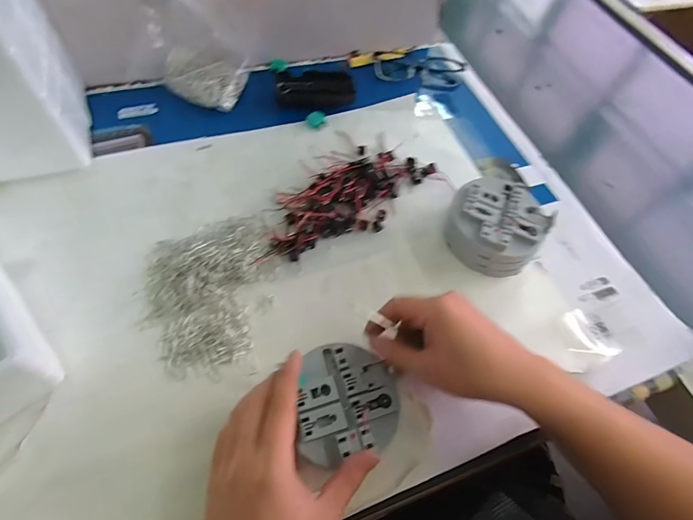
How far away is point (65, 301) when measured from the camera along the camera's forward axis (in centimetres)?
35.8

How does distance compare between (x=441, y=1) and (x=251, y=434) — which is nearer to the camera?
(x=251, y=434)

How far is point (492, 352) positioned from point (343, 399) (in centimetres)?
13.1

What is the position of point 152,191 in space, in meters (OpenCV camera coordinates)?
(-0.226, -0.080, 0.444)

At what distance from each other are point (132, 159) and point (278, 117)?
0.620 feet

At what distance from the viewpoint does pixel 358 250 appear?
431 millimetres

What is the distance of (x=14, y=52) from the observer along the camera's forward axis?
330 millimetres

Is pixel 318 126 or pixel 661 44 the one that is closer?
pixel 318 126

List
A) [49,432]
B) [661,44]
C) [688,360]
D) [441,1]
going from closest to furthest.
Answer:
1. [49,432]
2. [688,360]
3. [441,1]
4. [661,44]

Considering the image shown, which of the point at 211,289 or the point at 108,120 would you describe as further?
the point at 108,120

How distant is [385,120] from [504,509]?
494mm

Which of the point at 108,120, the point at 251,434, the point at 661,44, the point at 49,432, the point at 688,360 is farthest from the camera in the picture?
the point at 661,44

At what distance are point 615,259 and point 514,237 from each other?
0.16 metres

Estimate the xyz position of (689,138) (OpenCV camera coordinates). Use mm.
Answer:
(656, -232, 729)

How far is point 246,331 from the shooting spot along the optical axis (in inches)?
14.53

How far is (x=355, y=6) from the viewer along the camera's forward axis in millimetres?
575

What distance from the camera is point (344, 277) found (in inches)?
16.05

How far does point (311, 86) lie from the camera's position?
533mm

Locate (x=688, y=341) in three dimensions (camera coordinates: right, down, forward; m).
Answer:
(0.359, 0.085, 0.400)

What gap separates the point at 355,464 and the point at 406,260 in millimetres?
216

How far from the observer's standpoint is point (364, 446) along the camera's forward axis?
0.31 meters

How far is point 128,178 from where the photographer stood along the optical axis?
446 mm

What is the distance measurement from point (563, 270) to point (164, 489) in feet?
1.48
